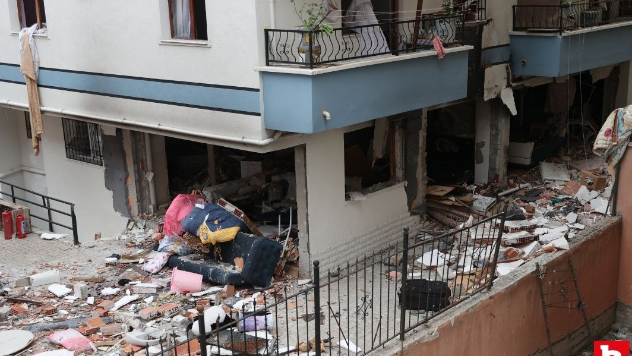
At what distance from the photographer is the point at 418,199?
14.6m

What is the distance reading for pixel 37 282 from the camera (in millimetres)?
12010

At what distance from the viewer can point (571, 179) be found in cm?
1704

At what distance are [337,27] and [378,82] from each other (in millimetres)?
1286

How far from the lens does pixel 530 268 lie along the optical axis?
35.1ft

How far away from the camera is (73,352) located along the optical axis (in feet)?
30.7

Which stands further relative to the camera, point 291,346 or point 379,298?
point 379,298

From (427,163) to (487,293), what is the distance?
30.7ft

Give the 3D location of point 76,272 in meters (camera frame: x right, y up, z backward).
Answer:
(-4.49, -1.77, -12.84)

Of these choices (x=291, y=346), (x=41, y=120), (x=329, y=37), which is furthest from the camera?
(x=41, y=120)

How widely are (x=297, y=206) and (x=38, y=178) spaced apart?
1016 centimetres

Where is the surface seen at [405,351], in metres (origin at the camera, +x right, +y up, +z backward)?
(1.12, -2.17, -8.47)

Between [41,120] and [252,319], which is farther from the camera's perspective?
[41,120]

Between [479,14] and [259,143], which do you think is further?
[479,14]

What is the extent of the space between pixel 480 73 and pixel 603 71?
6.36m

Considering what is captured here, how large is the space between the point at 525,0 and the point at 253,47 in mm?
7923

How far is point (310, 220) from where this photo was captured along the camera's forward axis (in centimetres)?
1204

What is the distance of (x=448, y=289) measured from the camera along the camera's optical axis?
31.2ft

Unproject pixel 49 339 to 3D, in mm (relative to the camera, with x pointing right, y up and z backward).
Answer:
(-3793, -2293, -9773)

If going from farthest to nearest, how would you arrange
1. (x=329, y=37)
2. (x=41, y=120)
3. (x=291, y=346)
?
(x=41, y=120) > (x=329, y=37) > (x=291, y=346)

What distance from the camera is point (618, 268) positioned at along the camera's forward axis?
508 inches

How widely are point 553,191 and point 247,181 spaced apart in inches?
288

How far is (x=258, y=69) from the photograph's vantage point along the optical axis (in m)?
10.6
